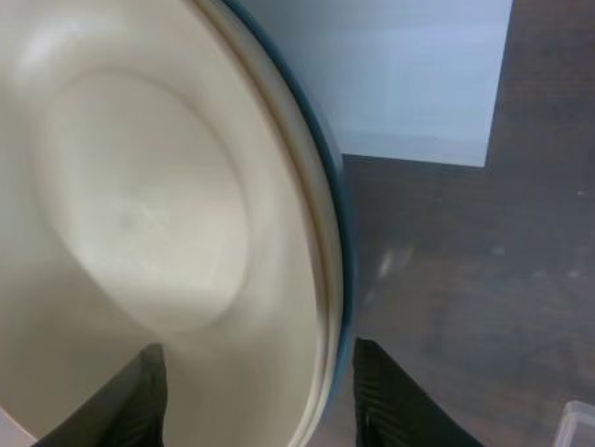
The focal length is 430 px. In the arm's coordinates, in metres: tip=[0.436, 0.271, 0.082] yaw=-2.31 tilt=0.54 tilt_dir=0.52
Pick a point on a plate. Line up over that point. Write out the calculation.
Plate: at (88, 189)
Going straight down, the gripper lands at: (360, 247)
Offset right in the image ≈ -0.126 m
Offset up in the image ≈ 0.014 m
Image right, in the arm's axes = (cos(yaw), sin(yaw)) = (cos(-2.31), sin(-2.31)) = (-0.674, -0.739)
Image up, in the arm's axes = (-sin(yaw), cos(yaw)) = (0.739, -0.674)
Move = offset right · image right + offset up · image up = -0.126 · (-0.674, -0.739) + 0.014 · (0.739, -0.674) = (0.095, 0.084) m
Goal = tip + move = (0.436, 0.271) + (0.095, 0.084) = (0.531, 0.355) m
Distance to move = √(0.095² + 0.084²) = 0.127 m
Already lined up (within 0.02 m)? 0.127 ≥ 0.02, so no
